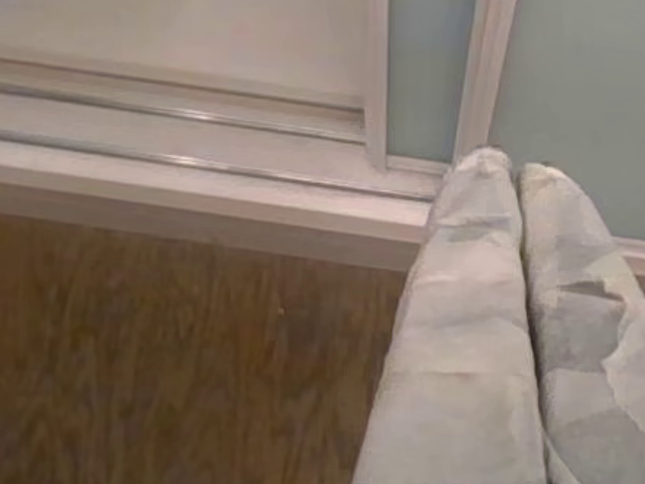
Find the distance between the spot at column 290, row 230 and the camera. 30.3 inches
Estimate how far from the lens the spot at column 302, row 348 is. 30.1 inches
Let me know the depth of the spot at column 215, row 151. 29.9 inches
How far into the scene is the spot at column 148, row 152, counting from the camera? 29.9 inches
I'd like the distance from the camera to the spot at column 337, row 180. 29.3 inches
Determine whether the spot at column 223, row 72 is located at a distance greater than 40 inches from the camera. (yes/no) no
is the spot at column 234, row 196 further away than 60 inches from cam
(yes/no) no
